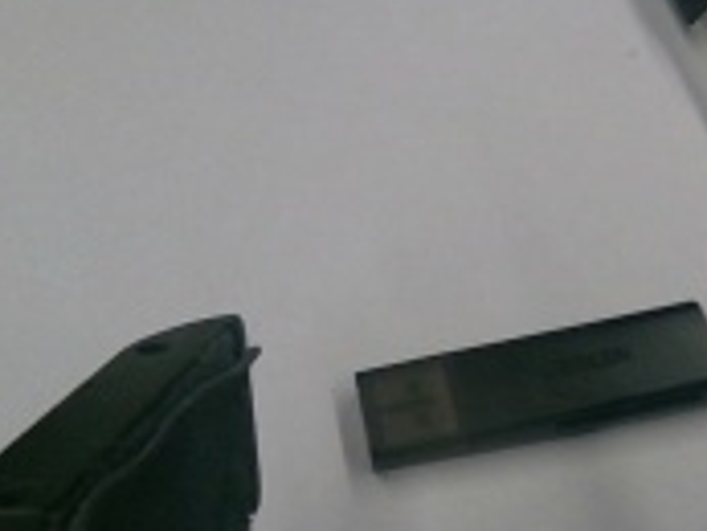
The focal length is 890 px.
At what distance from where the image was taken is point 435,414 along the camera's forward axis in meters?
0.142

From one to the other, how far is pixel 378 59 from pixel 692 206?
77mm

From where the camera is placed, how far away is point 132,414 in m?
0.076

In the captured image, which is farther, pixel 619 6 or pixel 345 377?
pixel 619 6

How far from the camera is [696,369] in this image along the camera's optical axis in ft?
0.465

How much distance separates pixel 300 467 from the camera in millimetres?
147

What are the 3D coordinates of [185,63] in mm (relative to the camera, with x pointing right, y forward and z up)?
(-34, 203, 43)

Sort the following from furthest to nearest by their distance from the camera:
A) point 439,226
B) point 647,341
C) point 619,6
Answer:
point 619,6 → point 439,226 → point 647,341

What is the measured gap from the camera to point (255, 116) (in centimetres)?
19.3

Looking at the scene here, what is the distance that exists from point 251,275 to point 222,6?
7.6 centimetres

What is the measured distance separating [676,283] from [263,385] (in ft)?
0.256

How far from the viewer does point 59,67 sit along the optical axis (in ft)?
0.669

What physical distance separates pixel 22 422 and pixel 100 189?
0.050 meters

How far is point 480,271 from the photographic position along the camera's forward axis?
0.166 m

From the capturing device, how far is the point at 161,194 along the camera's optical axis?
0.597 ft

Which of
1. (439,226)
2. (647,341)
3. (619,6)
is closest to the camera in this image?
(647,341)

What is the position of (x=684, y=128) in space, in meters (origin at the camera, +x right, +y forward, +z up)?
(0.072, 0.185, 0.030)

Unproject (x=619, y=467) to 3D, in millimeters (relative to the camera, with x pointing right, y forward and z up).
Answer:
(44, 141, -34)

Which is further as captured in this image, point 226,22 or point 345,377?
point 226,22

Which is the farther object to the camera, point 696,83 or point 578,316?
point 696,83

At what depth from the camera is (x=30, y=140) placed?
0.629 ft

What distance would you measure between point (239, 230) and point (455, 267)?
0.136ft

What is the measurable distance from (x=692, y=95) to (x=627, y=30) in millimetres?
25
